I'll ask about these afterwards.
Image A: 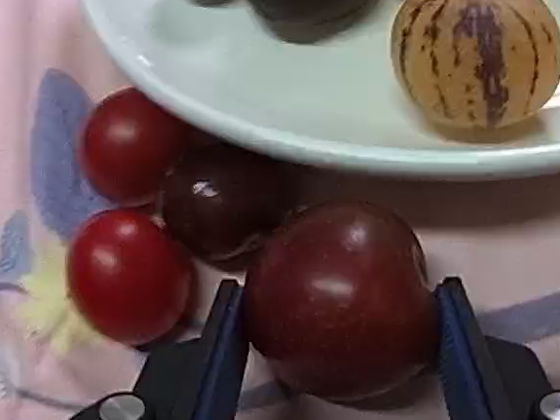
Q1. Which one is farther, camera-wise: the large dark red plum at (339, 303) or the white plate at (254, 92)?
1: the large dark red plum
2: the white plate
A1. 2

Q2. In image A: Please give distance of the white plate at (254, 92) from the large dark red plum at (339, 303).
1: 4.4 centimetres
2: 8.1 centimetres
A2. 2

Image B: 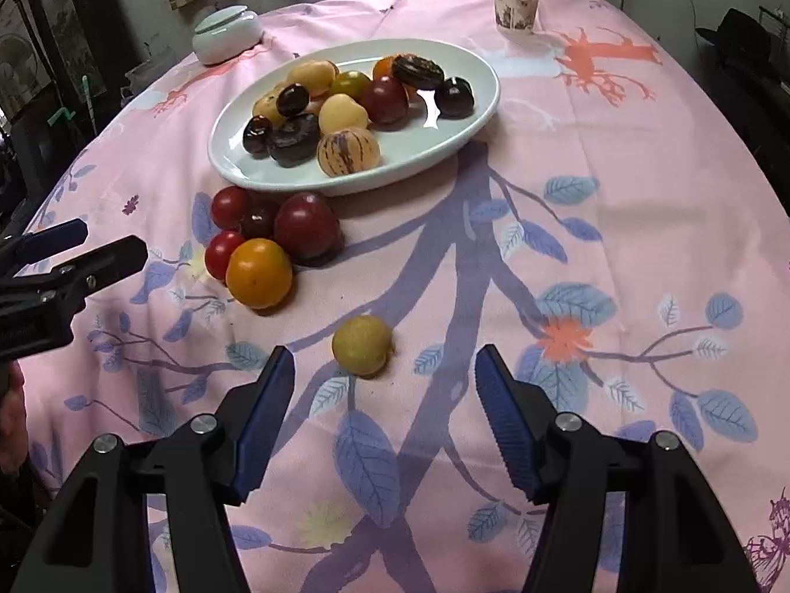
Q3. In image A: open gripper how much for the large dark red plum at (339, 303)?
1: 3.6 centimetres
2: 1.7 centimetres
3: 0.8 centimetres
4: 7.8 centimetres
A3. 1

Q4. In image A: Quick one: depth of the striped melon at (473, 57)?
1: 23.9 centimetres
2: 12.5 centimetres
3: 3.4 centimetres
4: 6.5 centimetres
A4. 2

